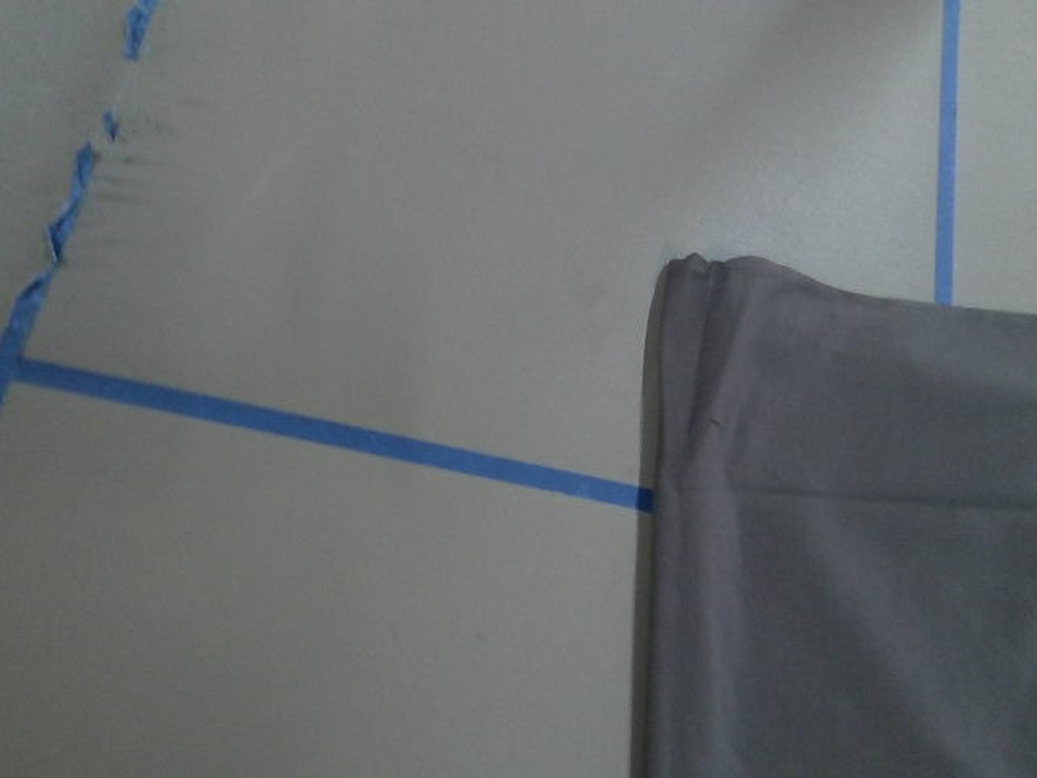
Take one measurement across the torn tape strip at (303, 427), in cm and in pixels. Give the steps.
Real span ≈ 25.8 cm
Edges: (19, 369), (651, 499)
Span in the image = √((651 - 19)² + (499 - 369)²) = 645 px
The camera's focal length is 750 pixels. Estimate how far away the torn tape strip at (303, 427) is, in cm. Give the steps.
Depth = focal length × real span / span in the image = 750 × 25.8 / 645 = 30.0 cm
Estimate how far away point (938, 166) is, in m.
0.39
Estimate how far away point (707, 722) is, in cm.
30.6
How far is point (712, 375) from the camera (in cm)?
33.9
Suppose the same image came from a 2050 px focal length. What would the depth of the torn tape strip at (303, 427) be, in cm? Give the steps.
Depth = focal length × real span / span in the image = 2050 × 25.8 / 645 = 82.0 cm
